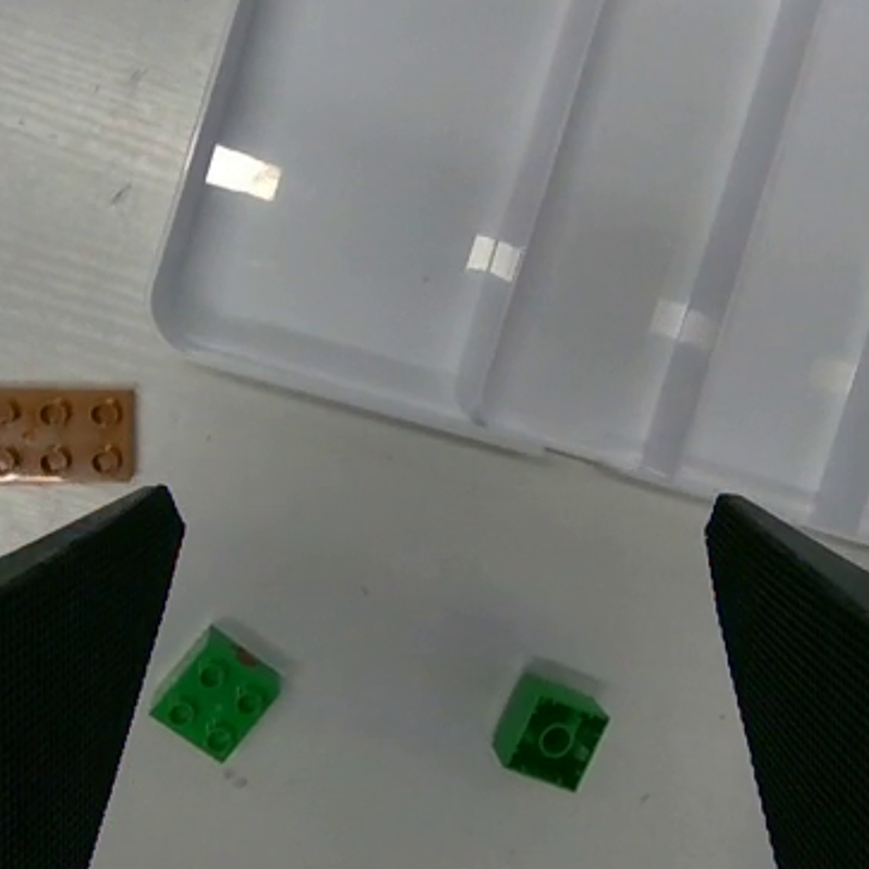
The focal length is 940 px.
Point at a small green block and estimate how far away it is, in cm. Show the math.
Position in the image: (221, 690)
Edges: (185, 737), (250, 651)
Size in the image = sqrt((250 - 185)^2 + (737 - 651)^2) = 108 px
Actual size ≈ 3.5 cm
Depth = focal length * actual size / size in the image = 940 * 3.5 / 108 = 30.5 cm
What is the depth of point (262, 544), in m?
0.335
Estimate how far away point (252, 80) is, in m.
0.316
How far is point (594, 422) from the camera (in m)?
0.355
